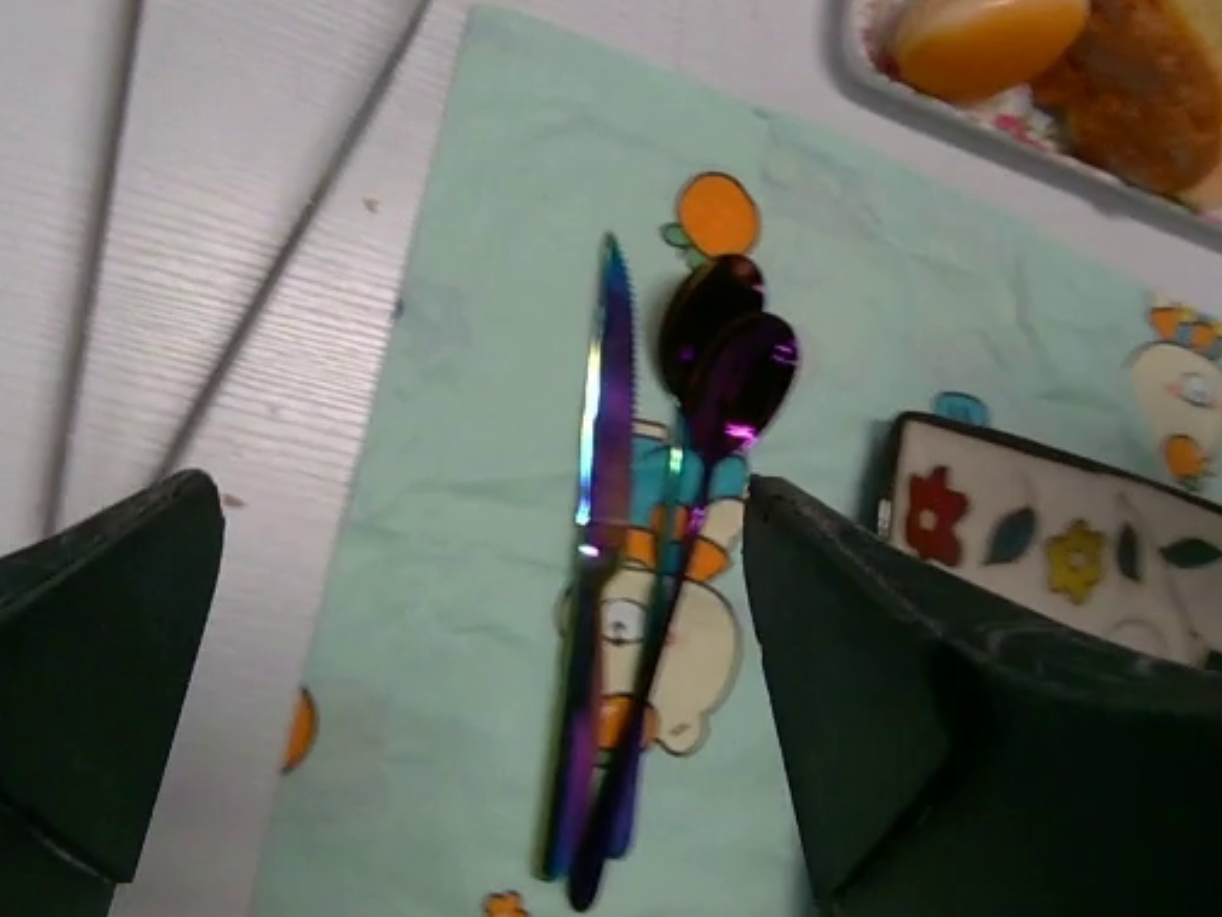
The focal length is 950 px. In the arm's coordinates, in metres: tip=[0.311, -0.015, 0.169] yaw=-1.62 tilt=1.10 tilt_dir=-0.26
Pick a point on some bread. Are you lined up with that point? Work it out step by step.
Bread: pixel (1136, 90)
Where the gripper would land if lowered straight down: (306, 523)
Offset right in the image ~ 0.328 m
Offset up in the image ~ 0.183 m
Image right, in the arm's axes = (cos(yaw), sin(yaw)) = (cos(-1.62), sin(-1.62)) = (-0.049, -0.999)
Image up, in the arm's axes = (-sin(yaw), cos(yaw)) = (0.999, -0.049)
Move = offset right * image right + offset up * image up = 0.328 * (-0.049, -0.999) + 0.183 * (0.999, -0.049) = (0.167, -0.337) m
Goal = tip + move = (0.311, -0.015) + (0.167, -0.337) = (0.478, -0.352) m
Length of the move = sqrt(0.167**2 + (-0.337)**2) = 0.376 m
Lined up (within 0.02 m)? 0.376 >= 0.02, so no
